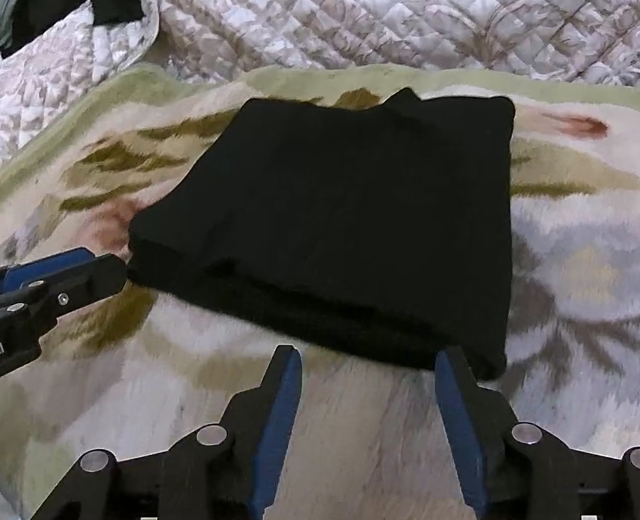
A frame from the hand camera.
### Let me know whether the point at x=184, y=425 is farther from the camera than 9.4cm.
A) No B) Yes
B

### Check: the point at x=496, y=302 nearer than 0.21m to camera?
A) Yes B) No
A

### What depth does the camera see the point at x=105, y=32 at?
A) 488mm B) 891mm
A

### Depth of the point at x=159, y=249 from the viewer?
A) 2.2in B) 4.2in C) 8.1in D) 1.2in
C

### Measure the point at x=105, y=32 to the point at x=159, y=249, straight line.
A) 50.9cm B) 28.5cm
A

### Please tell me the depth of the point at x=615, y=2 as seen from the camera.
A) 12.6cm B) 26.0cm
B

